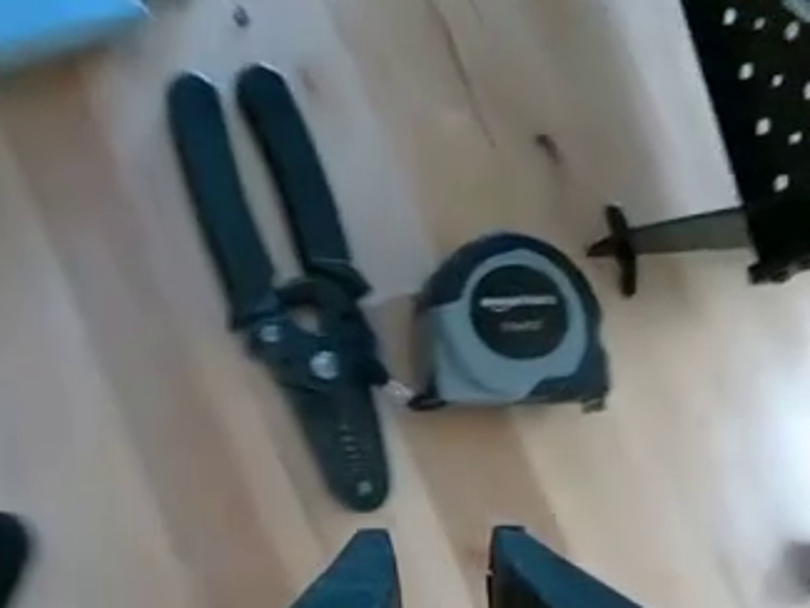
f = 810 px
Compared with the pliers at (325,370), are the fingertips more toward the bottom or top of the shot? Bottom.
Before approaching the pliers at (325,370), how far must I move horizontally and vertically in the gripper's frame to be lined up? Left: 26 millimeters, then down: 23 millimeters.
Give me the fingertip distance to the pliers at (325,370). Roughly 170 millimeters.
